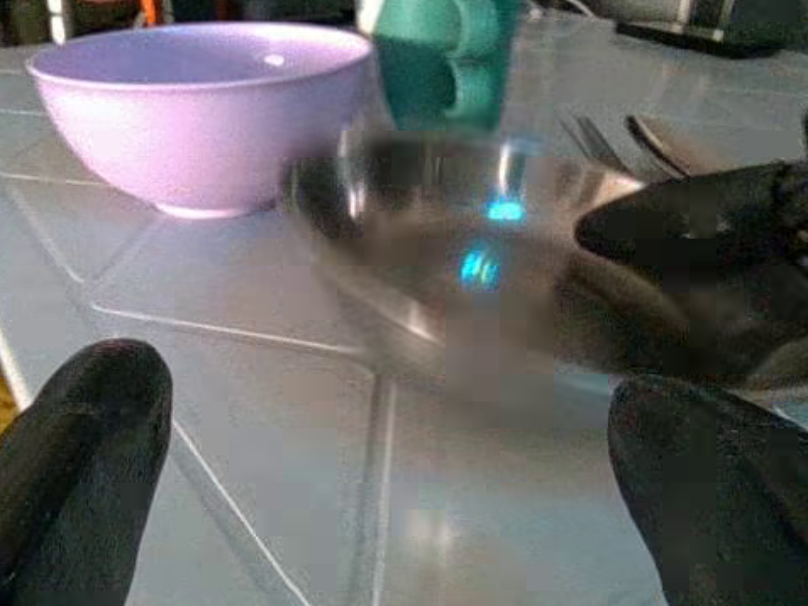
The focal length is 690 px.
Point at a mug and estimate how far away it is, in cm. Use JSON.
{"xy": [448, 21], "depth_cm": 30.2}
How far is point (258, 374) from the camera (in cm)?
20.0
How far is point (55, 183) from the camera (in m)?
0.339
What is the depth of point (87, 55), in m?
0.314
